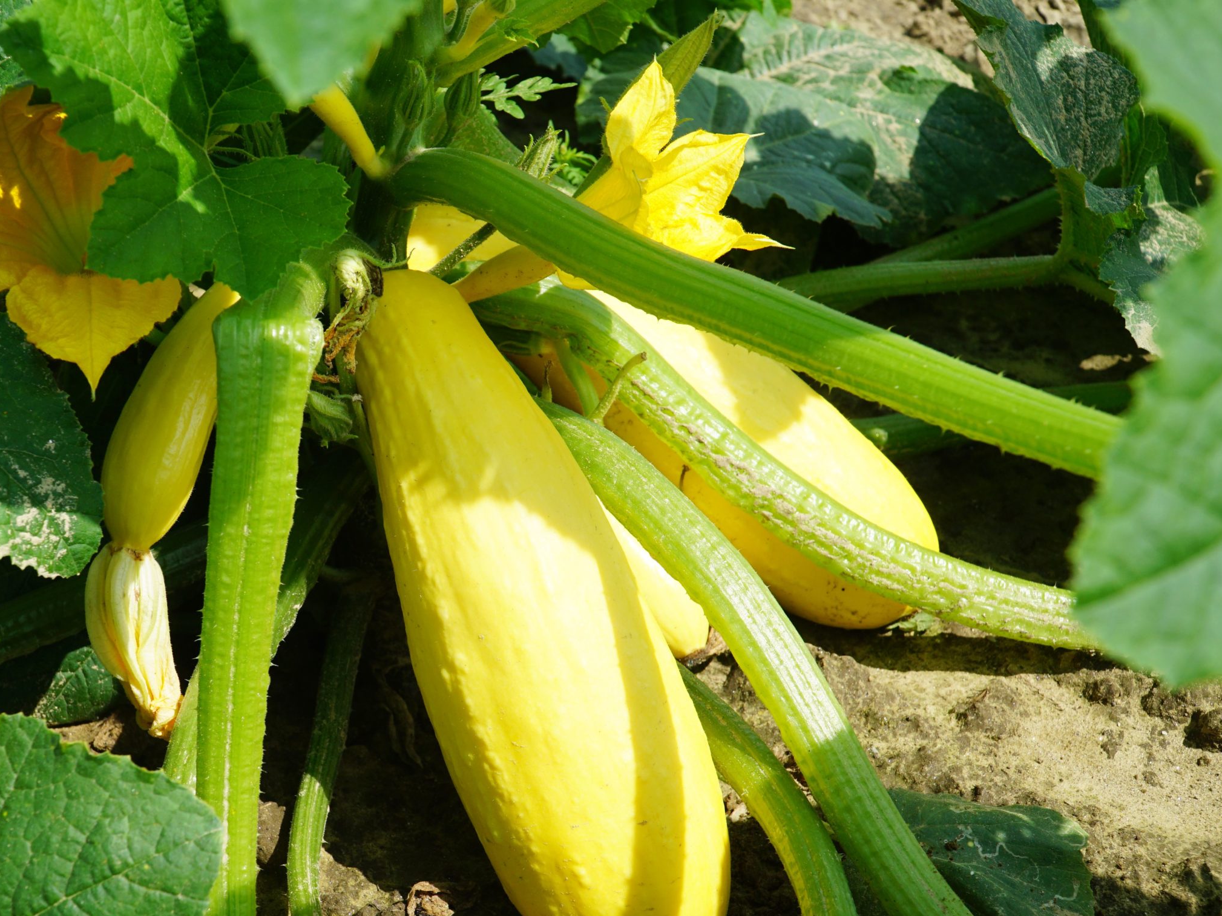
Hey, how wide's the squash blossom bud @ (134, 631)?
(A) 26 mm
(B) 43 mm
(A) 26 mm
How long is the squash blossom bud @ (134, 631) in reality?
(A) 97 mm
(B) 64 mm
(B) 64 mm
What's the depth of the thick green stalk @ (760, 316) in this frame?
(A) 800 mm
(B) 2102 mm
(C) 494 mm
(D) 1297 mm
(C) 494 mm
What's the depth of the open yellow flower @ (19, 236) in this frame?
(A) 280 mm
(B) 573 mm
(B) 573 mm
